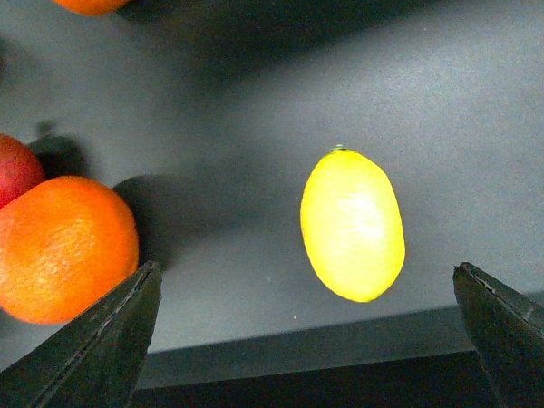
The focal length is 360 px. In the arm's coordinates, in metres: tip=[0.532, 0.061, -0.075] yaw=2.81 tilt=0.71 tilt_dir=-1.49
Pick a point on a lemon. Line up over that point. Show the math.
Lemon: at (354, 224)
Where the gripper would land: (344, 259)
Gap right in the image ≈ 0.005 m
Gap up in the image ≈ 0.017 m
Image right, in the arm's axes = (cos(yaw), sin(yaw)) = (cos(2.81), sin(2.81)) = (-0.946, 0.326)
Image up, in the arm's axes = (-sin(yaw), cos(yaw)) = (-0.326, -0.946)
Move = gap right · image right + gap up · image up = 0.005 · (-0.946, 0.326) + 0.017 · (-0.326, -0.946) = (-0.010, -0.014) m
Target = tip + move = (0.532, 0.061) + (-0.010, -0.014) = (0.522, 0.047) m
Distance to move = √((-0.010)² + (-0.014)²) = 0.017 m
Lined up already (within 0.02 m)? 0.017 < 0.02, so yes
